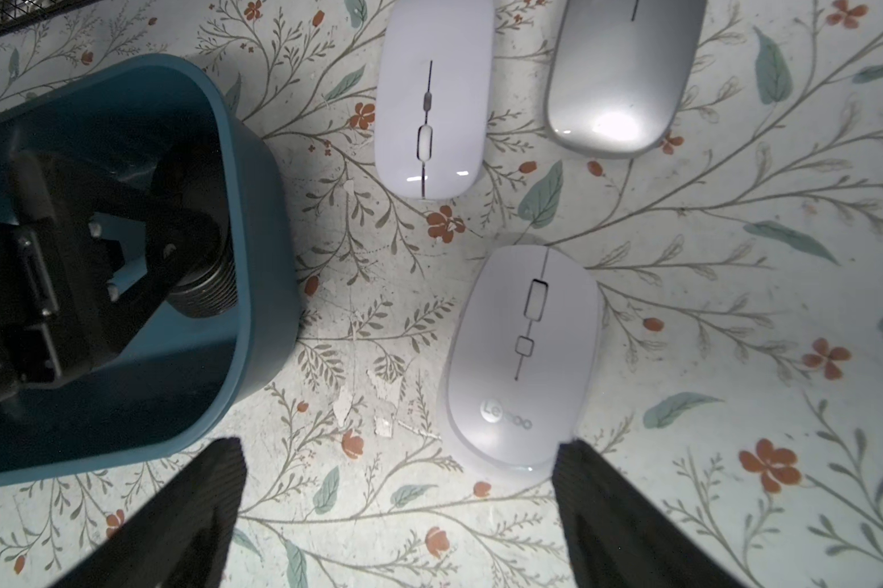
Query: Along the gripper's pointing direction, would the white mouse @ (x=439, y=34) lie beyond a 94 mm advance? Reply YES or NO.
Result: YES
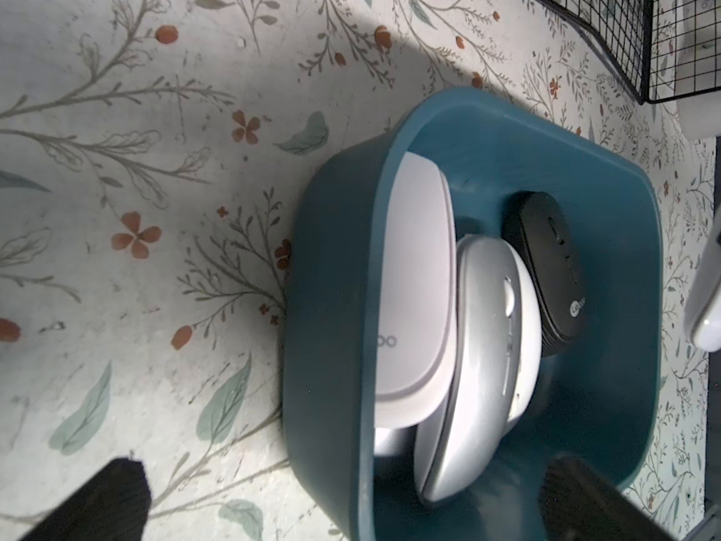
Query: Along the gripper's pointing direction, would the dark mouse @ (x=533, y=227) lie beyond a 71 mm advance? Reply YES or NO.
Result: YES
